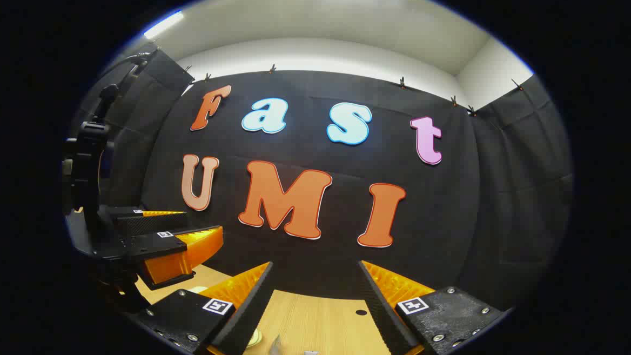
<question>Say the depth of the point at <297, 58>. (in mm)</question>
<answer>Looking through the camera, the point at <297, 58> is about 876 millimeters away.</answer>
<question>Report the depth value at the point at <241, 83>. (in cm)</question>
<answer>In camera coordinates, the point at <241, 83> has a depth of 81.1 centimeters.</answer>
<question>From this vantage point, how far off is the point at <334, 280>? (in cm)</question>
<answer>In camera coordinates, the point at <334, 280> has a depth of 61.4 centimeters.</answer>
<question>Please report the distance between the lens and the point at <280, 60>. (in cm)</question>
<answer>The estimated depth of the point at <280, 60> from the camera is 87.8 centimeters.</answer>
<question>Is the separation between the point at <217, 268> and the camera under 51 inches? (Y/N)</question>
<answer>Y</answer>
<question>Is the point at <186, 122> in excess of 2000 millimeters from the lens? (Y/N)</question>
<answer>N</answer>
